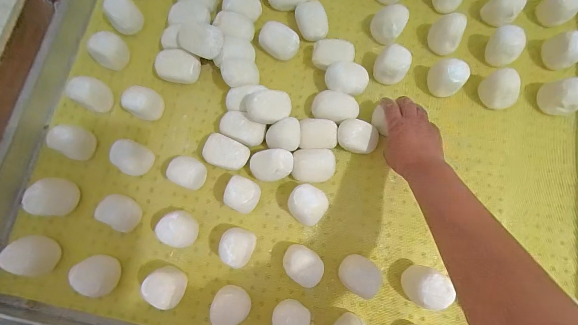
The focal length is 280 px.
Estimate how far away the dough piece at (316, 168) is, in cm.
47.1
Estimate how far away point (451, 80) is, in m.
0.47
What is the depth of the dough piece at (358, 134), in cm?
47.4
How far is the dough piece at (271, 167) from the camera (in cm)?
46.5
